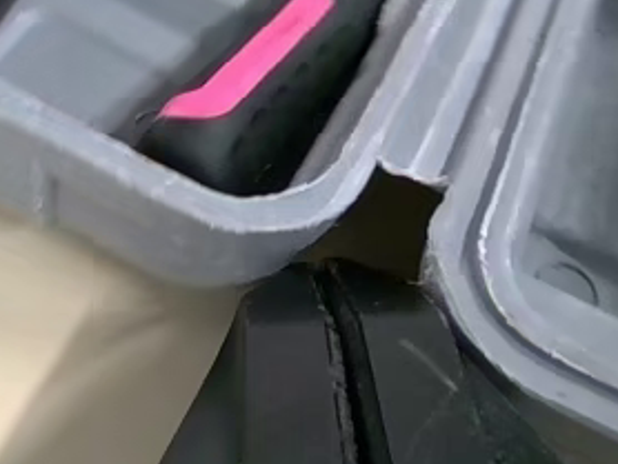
The estimated depth of the spot at (481, 134) from the camera is 9.1 centimeters.
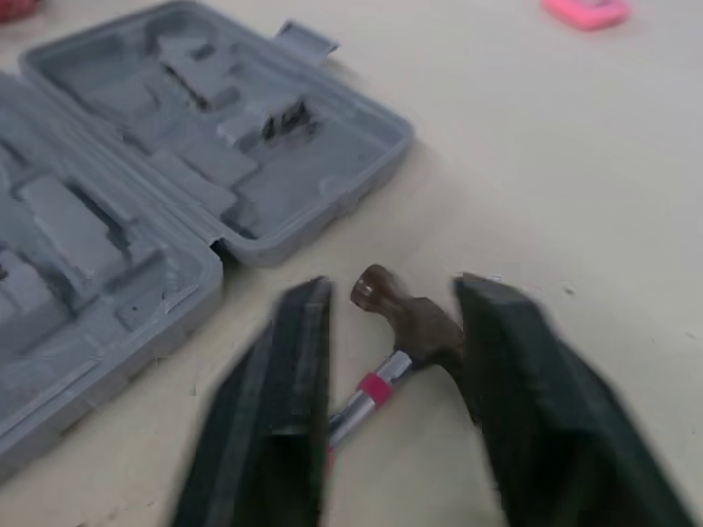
The estimated depth of the spot at (38, 515) from the camera is 14.1 centimeters.
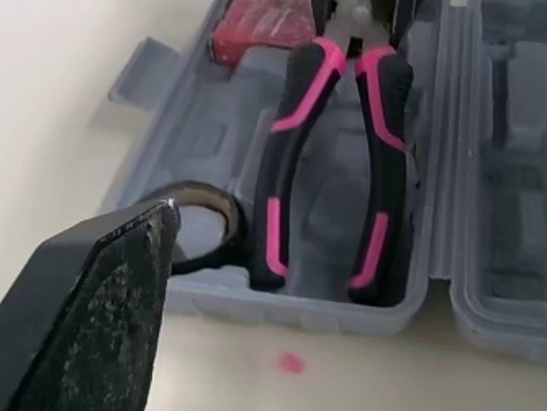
The estimated depth of the spot at (135, 174) from the camera is 26.0 centimeters.
